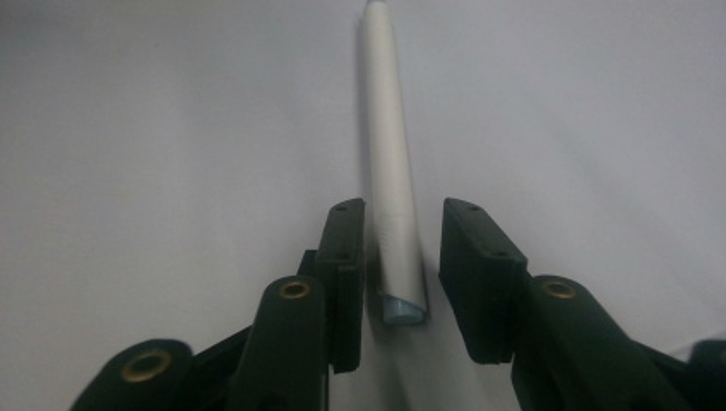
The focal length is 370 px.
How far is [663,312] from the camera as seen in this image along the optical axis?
112 millimetres

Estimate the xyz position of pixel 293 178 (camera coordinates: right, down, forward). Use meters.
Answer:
(-0.024, -0.009, 0.128)

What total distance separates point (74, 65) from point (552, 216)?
0.634 feet

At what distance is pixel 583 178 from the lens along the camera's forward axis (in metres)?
0.138

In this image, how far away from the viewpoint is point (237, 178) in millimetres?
126

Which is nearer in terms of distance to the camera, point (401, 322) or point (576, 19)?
point (401, 322)

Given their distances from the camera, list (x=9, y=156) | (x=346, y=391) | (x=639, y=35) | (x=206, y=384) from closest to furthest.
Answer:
(x=206, y=384) < (x=346, y=391) < (x=9, y=156) < (x=639, y=35)

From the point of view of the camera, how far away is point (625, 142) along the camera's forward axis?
150 mm

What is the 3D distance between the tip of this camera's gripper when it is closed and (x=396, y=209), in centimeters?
0.5

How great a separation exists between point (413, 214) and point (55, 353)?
0.334ft

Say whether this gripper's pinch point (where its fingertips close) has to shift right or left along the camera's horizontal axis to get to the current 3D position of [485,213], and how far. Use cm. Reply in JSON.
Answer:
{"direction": "right", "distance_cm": 2.0}

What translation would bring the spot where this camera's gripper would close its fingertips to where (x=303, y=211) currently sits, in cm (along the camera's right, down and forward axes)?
(-2.8, -0.5, 0.9)

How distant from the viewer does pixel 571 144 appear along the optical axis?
147 millimetres

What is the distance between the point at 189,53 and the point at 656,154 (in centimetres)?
19.7

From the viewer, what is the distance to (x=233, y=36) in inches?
6.60

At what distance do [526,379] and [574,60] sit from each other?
0.166 meters

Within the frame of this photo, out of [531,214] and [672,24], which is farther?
[672,24]

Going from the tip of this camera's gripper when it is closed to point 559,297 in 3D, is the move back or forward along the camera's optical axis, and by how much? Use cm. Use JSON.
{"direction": "back", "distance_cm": 4.7}

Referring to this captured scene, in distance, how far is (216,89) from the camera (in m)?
0.148

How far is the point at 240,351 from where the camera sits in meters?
0.066

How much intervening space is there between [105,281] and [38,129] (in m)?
0.070

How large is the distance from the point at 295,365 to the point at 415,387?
0.056 meters

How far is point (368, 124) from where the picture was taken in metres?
0.137

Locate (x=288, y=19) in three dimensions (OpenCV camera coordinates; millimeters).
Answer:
(-36, -89, 178)

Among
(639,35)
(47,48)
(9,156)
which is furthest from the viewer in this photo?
(639,35)

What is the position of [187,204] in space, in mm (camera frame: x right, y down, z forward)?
(-57, 0, 119)
